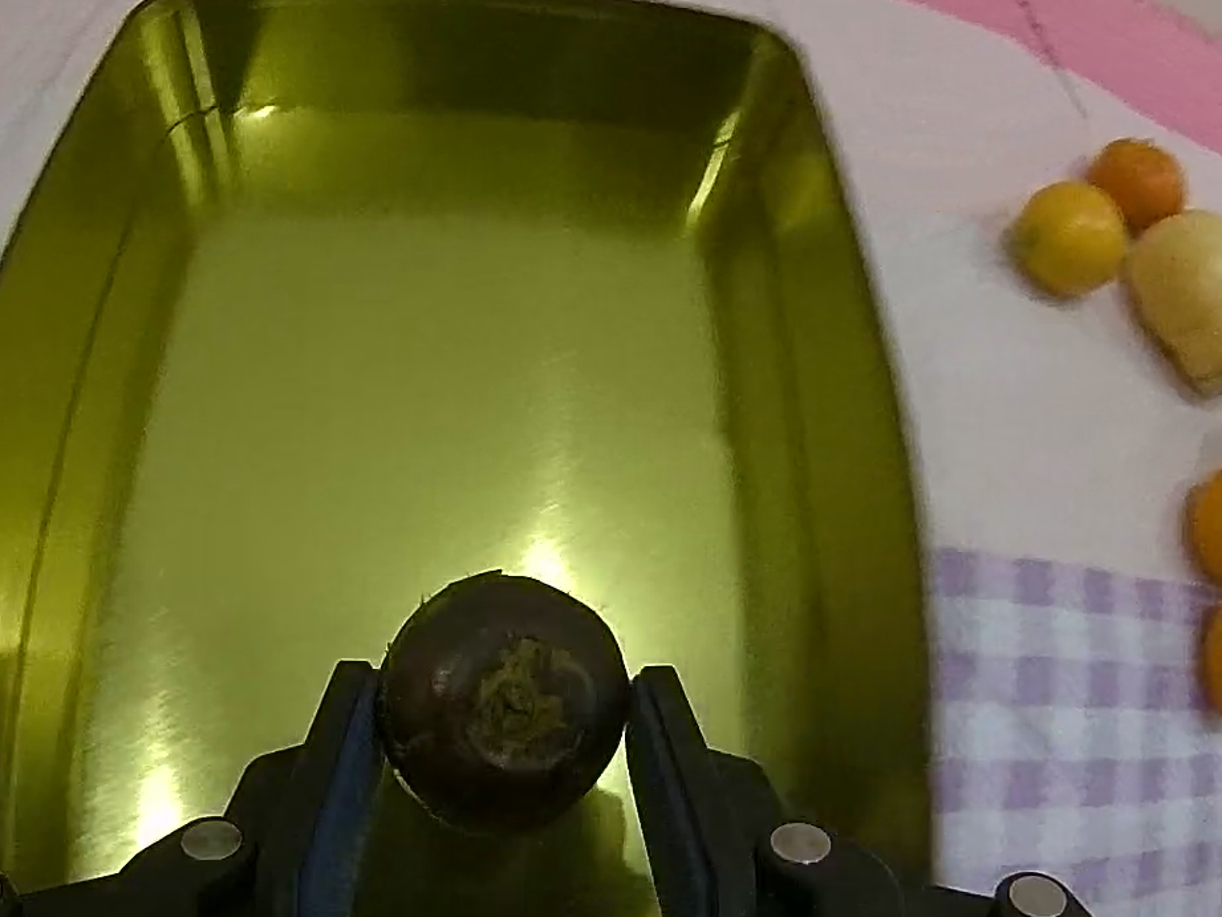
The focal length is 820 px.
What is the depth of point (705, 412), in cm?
18.7
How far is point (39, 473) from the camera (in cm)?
15.6
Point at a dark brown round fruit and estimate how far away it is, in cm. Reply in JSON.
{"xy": [500, 680], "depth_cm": 10.7}
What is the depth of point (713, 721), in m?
0.160
